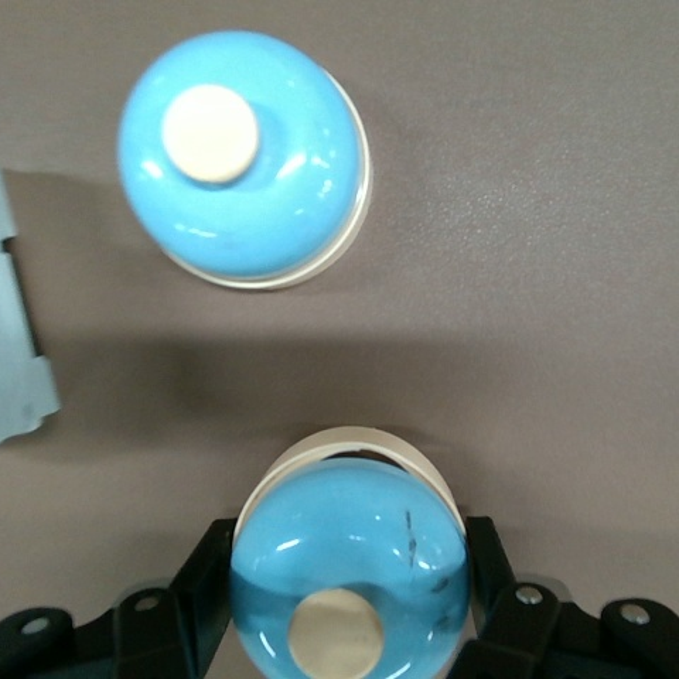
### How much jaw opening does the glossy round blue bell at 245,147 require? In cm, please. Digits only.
6.1

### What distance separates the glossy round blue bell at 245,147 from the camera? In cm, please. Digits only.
11.4

